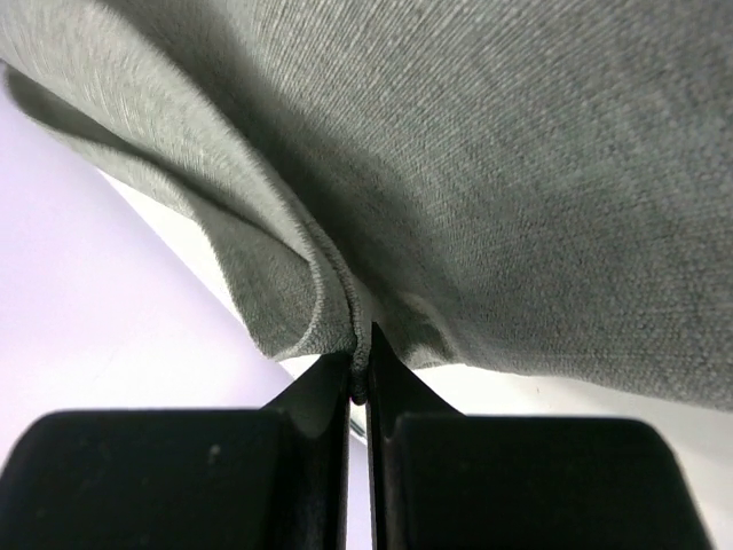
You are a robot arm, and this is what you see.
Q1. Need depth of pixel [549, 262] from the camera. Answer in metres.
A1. 0.085 metres

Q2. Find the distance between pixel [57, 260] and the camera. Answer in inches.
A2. 22.0 inches

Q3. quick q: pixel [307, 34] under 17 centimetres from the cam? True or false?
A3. true

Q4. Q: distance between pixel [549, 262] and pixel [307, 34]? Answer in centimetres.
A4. 6.3 centimetres

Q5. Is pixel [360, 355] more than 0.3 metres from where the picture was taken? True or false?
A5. false

